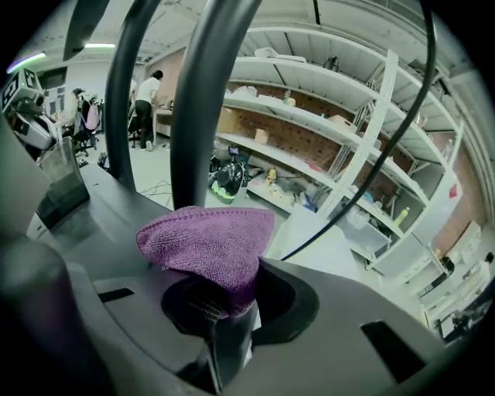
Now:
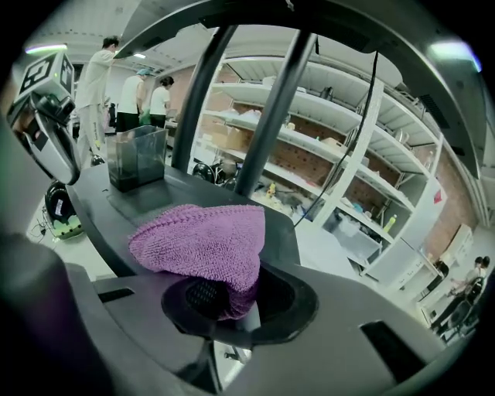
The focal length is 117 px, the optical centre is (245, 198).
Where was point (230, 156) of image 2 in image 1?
[223, 141]
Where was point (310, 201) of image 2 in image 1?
[315, 187]
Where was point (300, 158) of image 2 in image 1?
[303, 139]
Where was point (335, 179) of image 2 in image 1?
[343, 162]
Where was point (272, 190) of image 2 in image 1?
[272, 176]
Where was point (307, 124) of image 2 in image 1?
[310, 100]
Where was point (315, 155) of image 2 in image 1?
[320, 136]
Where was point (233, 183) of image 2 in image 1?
[227, 171]
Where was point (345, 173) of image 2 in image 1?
[355, 158]
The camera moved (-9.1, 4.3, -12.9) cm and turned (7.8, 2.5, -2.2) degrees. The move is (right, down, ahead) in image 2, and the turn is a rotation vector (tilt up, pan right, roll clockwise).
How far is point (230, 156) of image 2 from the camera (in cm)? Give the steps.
Match in image 1: (223, 141)
Lens distortion: small
With the camera's turn undone = (223, 141) rotated by (-7.8, -2.5, 2.2) degrees = (221, 158)
Shift in x = 221 - 230 = -9 px, too small to triangulate
Estimated depth ≈ 208.5 cm
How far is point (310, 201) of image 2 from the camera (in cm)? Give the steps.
Match in image 1: (315, 187)
Lens distortion: too large to triangulate
Estimated depth ≈ 164.4 cm
